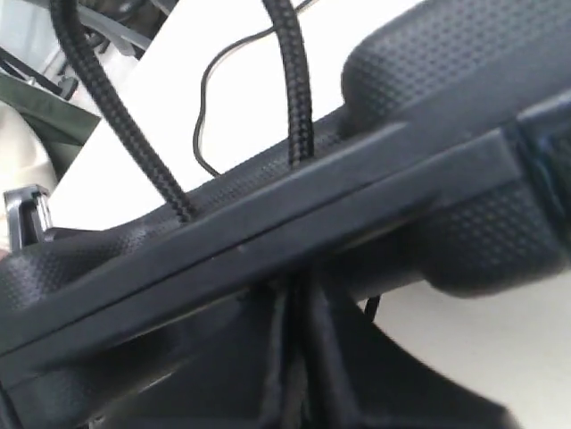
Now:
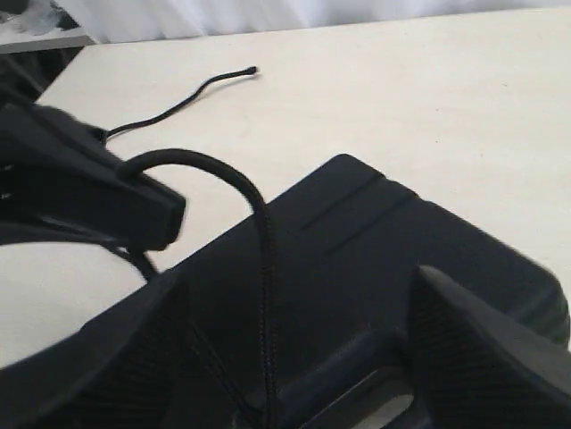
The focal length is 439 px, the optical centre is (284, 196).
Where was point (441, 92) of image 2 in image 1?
out of view
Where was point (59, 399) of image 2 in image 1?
on the gripper
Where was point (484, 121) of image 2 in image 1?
out of view
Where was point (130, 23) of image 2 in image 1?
out of view
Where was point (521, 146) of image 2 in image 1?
out of view
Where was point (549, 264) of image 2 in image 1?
out of view
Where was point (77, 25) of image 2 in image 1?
out of view
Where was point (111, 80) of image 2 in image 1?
out of view
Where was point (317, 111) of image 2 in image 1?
out of view
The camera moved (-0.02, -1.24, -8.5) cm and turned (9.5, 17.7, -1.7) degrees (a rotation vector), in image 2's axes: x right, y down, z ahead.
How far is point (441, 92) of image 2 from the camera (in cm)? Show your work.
Match in image 1: out of view, so can't triangulate
Depth: about 47.3 cm
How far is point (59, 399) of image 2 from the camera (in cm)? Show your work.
Match in image 1: it moves with the camera, so can't triangulate
Depth: about 5.8 cm
